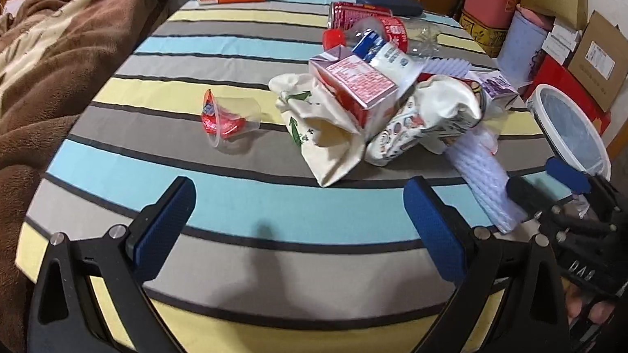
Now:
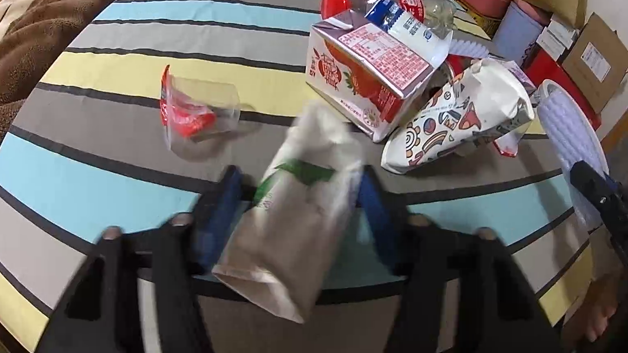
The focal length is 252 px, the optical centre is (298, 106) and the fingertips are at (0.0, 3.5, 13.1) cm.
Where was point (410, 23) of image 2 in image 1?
[390, 53]
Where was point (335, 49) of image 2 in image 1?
[324, 76]
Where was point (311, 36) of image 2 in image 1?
[309, 67]
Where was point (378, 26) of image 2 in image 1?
[360, 56]
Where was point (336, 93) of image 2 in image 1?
[330, 107]
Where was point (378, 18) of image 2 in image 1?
[364, 49]
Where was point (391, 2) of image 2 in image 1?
[376, 35]
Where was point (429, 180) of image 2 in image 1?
[406, 172]
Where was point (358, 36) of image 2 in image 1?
[340, 65]
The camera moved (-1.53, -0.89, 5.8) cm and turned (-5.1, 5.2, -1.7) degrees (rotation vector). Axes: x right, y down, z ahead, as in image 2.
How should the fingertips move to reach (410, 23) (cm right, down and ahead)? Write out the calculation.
In image 1: (390, 53)
Lens distortion: too large to triangulate
Depth by eye ≈ 15.1 cm
Right of the camera ≈ 7.6 cm
Down from the camera ≈ -5.6 cm
Offset = (right, down, depth) − fingertips = (7.6, -5.6, 15.1) − (0.0, 3.5, 13.1) = (7.6, -9.1, 2.0) cm
Would the fingertips close on that exact spot? no
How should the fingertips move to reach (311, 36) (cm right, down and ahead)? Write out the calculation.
In image 1: (309, 67)
Lens distortion: small
Corrected for the turn = (309, 67) rotated by (5.1, -5.2, 1.7) degrees = (288, 44)
Shift in x = 288 − 311 = -23 px
Pixels from centre = 288 − 298 = -10 px
Depth = (focal length × move right − pixels from centre × move ahead) ÷ shift = (252 × (-1.53) − (-10) × 5.8) ÷ (-23) = (-385.56 − (-58)) ÷ (-23) = -327.56 ÷ (-23) = 14.2 cm
Right of the camera = (x − centre x) × depth ÷ focal length = (311 − 298) × 14.2 ÷ 252 = 0.7 cm
Down from the camera = (y − centre y) × depth ÷ focal length = (36 − 106) × 14.2 ÷ 252 = -3.9 cm
Offset = (right, down, depth) − fingertips = (0.7, -3.9, 14.2) − (0.0, 3.5, 13.1) = (0.7, -7.4, 1.1) cm
Would the fingertips close on that exact spot? no
